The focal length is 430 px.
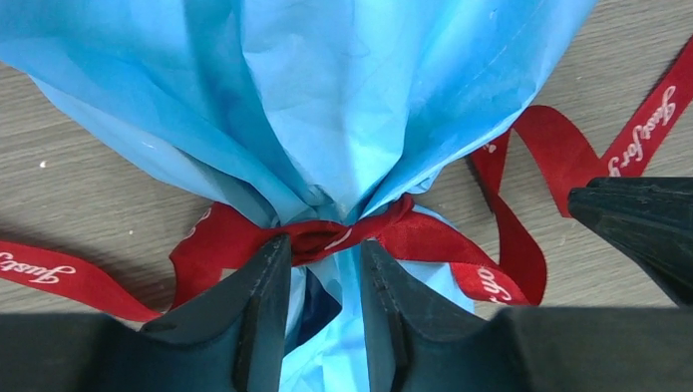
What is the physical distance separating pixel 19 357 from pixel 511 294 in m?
0.172

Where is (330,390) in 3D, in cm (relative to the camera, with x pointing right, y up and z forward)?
(-0.7, -8.6, 19.1)

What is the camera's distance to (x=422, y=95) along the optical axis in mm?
157

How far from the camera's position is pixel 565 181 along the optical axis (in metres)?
0.195

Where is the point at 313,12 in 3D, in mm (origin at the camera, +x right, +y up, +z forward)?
(-9, 47, 110)

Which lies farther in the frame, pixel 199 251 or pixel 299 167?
pixel 199 251

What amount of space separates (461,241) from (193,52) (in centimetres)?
11.7

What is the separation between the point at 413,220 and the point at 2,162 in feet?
0.563

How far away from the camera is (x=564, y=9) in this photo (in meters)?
0.131

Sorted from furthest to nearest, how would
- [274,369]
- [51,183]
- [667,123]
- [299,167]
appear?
1. [667,123]
2. [51,183]
3. [299,167]
4. [274,369]

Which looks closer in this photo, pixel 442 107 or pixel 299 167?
pixel 299 167

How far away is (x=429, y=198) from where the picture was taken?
219 millimetres

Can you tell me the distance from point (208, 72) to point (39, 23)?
4.9cm

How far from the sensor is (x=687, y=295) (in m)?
0.139

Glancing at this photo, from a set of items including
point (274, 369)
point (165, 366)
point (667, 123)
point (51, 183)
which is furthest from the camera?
point (667, 123)

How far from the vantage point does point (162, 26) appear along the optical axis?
12.7 cm

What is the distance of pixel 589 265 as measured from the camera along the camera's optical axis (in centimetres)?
25.2

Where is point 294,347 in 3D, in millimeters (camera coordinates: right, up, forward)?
(-19, -55, 157)

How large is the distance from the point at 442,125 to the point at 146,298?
0.515ft

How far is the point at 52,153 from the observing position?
0.580ft

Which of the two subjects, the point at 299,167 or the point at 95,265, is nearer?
the point at 299,167

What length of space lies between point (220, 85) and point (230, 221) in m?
0.048

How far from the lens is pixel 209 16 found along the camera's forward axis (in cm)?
13.5
